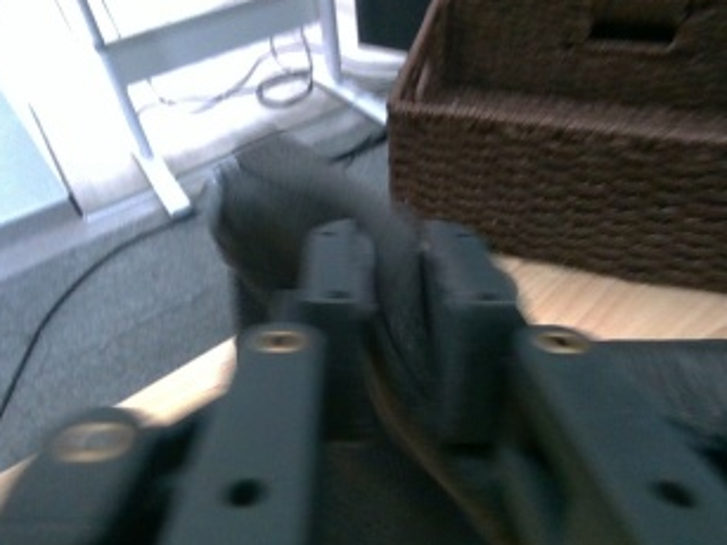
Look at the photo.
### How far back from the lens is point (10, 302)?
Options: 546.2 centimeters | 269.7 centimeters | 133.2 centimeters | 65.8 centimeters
133.2 centimeters

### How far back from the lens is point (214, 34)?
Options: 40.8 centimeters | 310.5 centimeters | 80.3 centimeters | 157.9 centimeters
157.9 centimeters

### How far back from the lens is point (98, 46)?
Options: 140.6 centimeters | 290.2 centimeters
140.6 centimeters

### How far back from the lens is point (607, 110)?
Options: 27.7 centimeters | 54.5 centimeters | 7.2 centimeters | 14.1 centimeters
54.5 centimeters

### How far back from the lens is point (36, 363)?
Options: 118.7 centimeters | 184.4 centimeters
118.7 centimeters

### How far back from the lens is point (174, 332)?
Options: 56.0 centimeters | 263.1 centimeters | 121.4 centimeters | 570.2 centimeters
121.4 centimeters

